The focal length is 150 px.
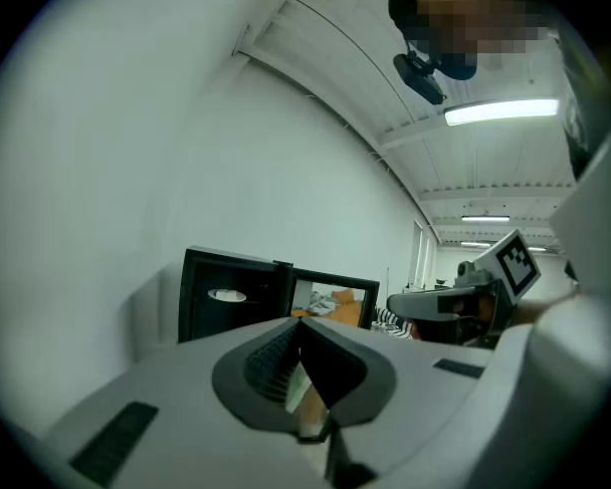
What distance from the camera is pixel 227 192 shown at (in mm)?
887

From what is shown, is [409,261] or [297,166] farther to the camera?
[409,261]

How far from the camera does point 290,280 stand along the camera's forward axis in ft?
1.818

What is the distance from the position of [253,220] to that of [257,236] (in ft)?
0.379

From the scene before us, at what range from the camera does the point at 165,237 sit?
0.676 m

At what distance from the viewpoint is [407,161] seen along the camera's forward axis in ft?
6.703

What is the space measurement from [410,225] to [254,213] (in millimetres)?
3205

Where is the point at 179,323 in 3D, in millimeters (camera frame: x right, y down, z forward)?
(-410, 261, 373)

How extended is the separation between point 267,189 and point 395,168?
211.9 cm

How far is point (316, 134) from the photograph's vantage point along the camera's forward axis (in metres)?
1.300

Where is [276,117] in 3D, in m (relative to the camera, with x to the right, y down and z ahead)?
(-0.234, -1.072, 1.048)

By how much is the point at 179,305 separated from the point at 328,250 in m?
1.233

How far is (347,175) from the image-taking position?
1575 mm

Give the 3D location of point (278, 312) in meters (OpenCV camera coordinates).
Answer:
(-0.100, 0.259, 0.539)

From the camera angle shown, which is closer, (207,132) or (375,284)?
(375,284)

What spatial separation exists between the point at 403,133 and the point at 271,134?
1627 millimetres

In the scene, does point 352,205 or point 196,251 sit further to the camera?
point 352,205

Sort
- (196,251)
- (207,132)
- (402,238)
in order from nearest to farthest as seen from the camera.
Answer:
(196,251)
(207,132)
(402,238)

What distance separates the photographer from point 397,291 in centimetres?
261.2

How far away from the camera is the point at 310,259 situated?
1.314m

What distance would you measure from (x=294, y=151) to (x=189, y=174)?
0.841 meters

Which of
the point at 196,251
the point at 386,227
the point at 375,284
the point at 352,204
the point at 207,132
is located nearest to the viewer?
the point at 196,251

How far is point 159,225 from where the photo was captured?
0.650 m
